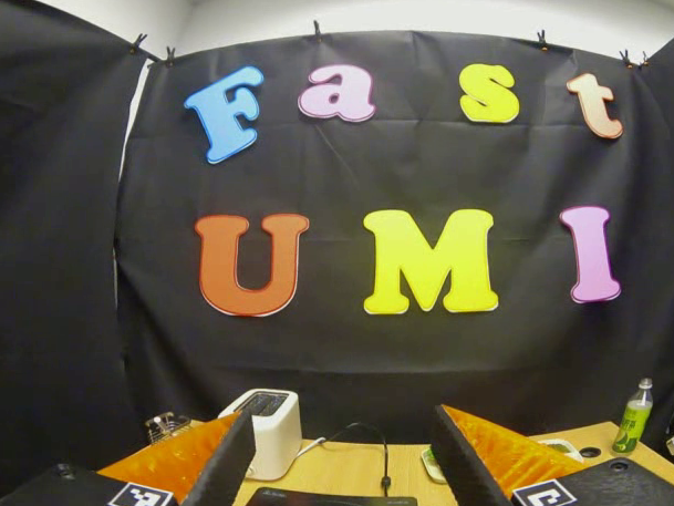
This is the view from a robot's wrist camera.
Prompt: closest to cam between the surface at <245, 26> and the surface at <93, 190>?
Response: The surface at <93, 190>.

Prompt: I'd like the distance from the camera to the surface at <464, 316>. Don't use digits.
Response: Seventy-nine centimetres.

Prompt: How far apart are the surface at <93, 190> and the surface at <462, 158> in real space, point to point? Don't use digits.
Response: One hundred one centimetres.

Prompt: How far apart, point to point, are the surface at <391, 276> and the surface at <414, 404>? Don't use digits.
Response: Thirty-seven centimetres.

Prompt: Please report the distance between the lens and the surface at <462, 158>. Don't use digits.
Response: Eighty-six centimetres.

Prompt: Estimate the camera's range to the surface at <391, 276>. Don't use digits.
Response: Eighty-four centimetres.

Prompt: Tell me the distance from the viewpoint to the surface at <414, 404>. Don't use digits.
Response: Seventy-eight centimetres.

